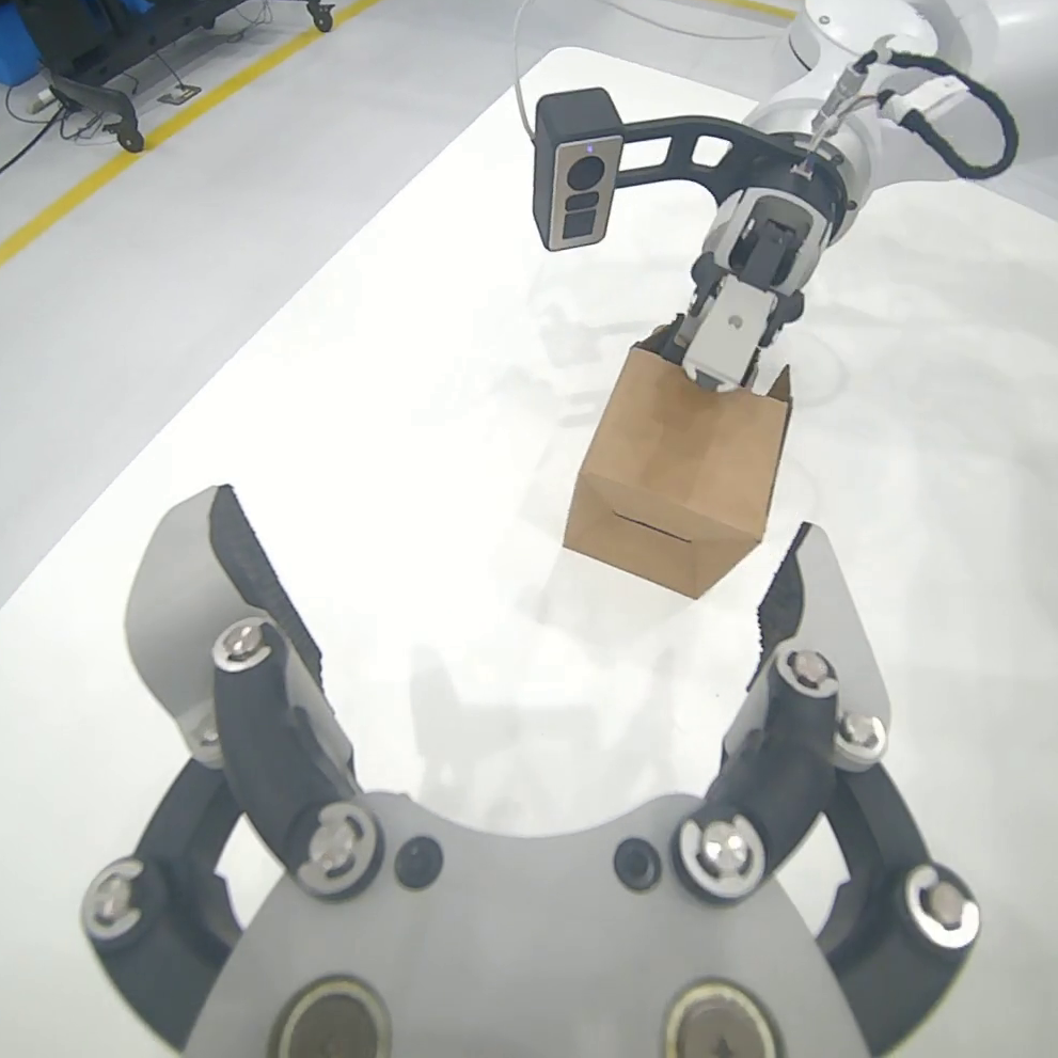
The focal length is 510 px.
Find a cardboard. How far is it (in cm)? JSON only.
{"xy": [680, 464], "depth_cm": 22.2}
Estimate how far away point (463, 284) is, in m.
0.380
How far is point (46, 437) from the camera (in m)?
1.025
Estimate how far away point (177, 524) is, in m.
0.085
